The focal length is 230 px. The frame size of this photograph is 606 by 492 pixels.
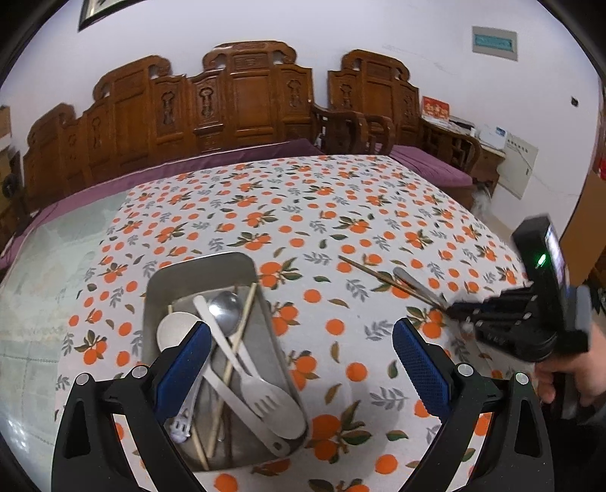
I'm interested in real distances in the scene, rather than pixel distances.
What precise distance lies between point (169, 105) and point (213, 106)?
25.4 centimetres

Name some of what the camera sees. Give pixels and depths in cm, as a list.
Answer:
- metal tray (163, 276): 22.7 cm
- white spork (261, 401): 16.9 cm
- tablecloth (303, 197): 46.1 cm
- chopstick (371, 271): 30.9 cm

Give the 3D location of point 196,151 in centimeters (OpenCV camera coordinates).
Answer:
(-56.8, -56.7, 106.3)

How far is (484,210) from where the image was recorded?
1368mm

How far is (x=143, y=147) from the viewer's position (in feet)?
3.108

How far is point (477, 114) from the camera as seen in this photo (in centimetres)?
134.1

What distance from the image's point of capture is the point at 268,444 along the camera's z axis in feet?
0.464

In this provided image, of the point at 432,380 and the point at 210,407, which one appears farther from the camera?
the point at 210,407

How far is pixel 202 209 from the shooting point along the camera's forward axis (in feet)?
1.386

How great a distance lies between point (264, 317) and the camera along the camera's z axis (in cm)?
24.8

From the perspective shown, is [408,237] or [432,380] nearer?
[432,380]

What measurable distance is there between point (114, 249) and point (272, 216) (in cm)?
31.1

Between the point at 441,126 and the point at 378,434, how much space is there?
1.779 metres

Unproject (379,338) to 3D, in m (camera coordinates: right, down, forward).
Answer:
(0.084, 0.088, 0.234)

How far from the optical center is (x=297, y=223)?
390 millimetres

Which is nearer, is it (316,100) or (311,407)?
(311,407)

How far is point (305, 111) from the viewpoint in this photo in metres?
1.132

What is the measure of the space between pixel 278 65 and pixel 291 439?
1465 millimetres
